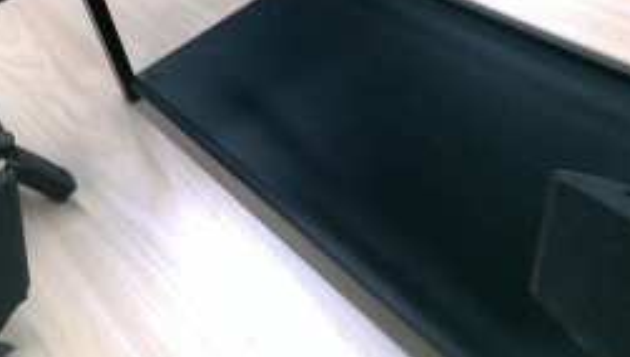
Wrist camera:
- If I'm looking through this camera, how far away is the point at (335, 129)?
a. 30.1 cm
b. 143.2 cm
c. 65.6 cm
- a. 30.1 cm
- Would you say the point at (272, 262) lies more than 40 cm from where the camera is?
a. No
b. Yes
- a. No
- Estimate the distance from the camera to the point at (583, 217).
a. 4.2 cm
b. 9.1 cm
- b. 9.1 cm
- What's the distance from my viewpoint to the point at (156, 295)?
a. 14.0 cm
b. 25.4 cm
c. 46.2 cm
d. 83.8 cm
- b. 25.4 cm
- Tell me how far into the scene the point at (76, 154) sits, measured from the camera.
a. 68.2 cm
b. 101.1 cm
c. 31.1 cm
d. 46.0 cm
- c. 31.1 cm
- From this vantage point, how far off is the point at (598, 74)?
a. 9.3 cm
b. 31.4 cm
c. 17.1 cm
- b. 31.4 cm
